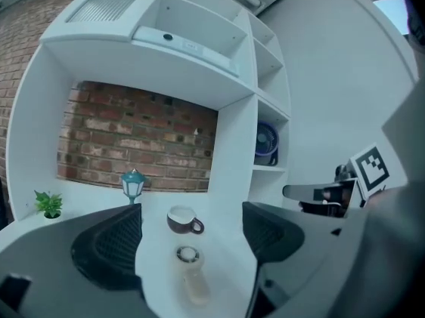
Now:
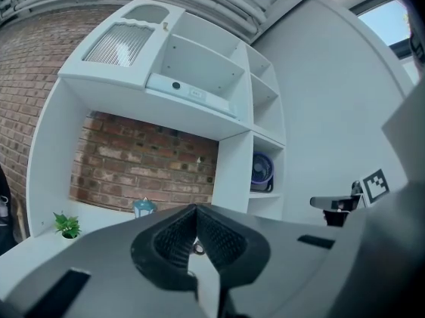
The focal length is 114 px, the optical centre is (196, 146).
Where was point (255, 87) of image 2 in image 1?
[258, 54]
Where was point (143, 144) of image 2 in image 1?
[133, 114]
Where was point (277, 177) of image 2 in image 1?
[281, 150]
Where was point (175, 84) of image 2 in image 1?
[166, 36]
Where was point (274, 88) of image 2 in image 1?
[279, 58]
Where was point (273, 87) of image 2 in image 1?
[278, 56]
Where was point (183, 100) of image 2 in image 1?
[176, 51]
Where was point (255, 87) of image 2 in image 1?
[258, 53]
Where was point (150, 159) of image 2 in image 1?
[141, 130]
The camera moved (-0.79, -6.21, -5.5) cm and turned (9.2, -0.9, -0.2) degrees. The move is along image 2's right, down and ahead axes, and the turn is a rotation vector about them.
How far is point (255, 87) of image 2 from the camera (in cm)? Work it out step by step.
Same point in image 1: (258, 53)
Lens distortion: too large to triangulate
Depth by eye ≈ 59.6 cm
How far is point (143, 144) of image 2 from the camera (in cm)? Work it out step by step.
Same point in image 1: (133, 114)
Lens distortion: too large to triangulate
Depth by eye ≈ 57.2 cm
